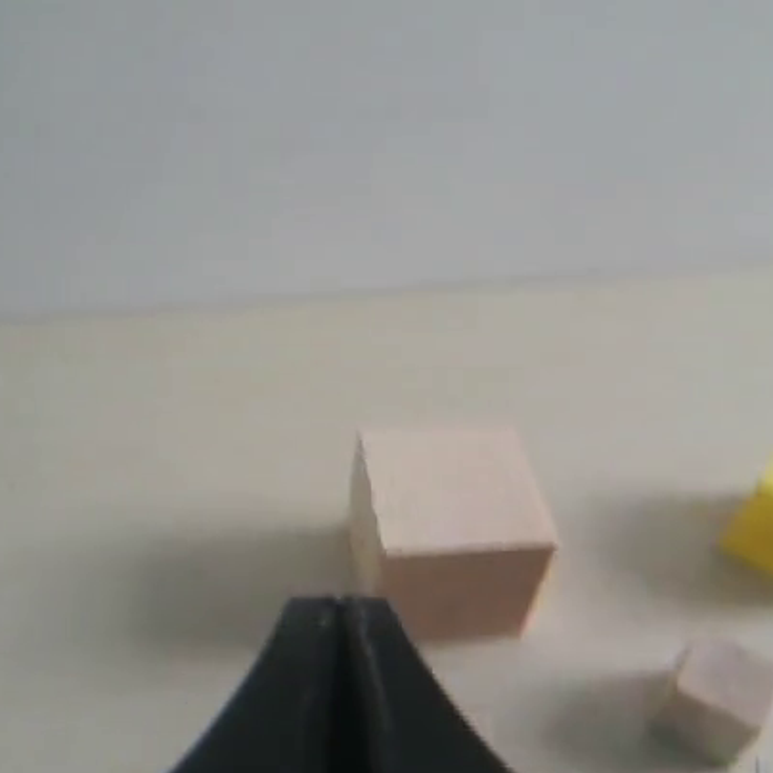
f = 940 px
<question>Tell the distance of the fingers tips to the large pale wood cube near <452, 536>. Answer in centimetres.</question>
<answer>29.7 centimetres.</answer>
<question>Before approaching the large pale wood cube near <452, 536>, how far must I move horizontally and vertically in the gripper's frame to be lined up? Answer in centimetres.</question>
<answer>It's 4.9 centimetres right and 12.2 centimetres down in the gripper's frame.</answer>
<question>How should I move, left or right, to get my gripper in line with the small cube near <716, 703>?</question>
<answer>That's right.</answer>
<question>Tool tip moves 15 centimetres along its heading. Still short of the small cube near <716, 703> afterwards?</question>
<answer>Yep.</answer>
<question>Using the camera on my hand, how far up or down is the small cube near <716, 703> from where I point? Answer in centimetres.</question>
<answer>Go 18.2 centimetres down.</answer>
